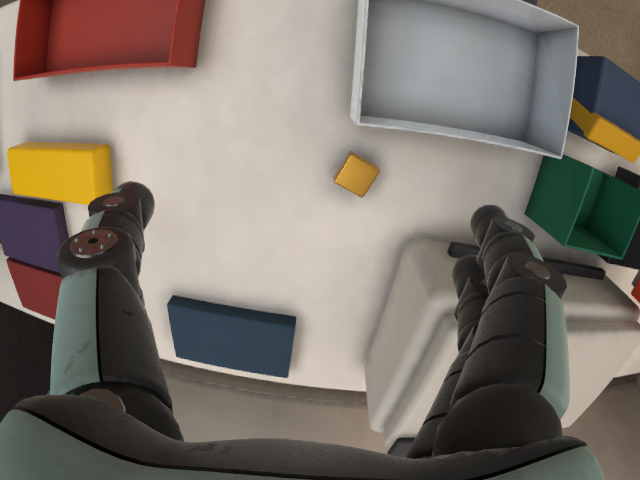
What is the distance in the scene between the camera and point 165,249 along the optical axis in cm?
56.1

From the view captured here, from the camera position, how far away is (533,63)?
388 mm

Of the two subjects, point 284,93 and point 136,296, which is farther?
point 284,93

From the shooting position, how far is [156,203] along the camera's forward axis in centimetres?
52.0

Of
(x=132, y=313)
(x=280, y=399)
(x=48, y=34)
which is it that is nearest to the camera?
(x=132, y=313)

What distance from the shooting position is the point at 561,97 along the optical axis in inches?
13.25

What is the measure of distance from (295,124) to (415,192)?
21.7cm

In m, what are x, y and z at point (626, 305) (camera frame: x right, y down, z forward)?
(0.587, 0.125, 0.410)

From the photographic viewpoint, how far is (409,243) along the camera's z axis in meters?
0.516

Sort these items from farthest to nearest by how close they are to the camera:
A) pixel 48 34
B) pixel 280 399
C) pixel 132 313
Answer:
pixel 280 399 > pixel 48 34 > pixel 132 313

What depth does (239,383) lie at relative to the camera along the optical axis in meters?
1.764

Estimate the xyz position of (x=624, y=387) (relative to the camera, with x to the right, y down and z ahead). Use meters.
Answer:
(2.927, 1.418, 1.873)

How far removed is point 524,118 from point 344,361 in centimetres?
60.0

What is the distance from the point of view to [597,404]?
5.715 feet

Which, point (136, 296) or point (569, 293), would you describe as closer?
point (136, 296)

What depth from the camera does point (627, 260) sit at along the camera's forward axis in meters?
0.437

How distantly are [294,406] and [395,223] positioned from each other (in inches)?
61.96

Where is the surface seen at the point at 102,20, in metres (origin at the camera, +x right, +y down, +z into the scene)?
(-0.365, -0.368, 0.365)

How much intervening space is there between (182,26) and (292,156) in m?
0.254

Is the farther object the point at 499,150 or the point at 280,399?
the point at 280,399

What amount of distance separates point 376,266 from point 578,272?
0.410m

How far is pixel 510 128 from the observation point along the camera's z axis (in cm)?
44.1

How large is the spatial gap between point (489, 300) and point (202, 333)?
622mm
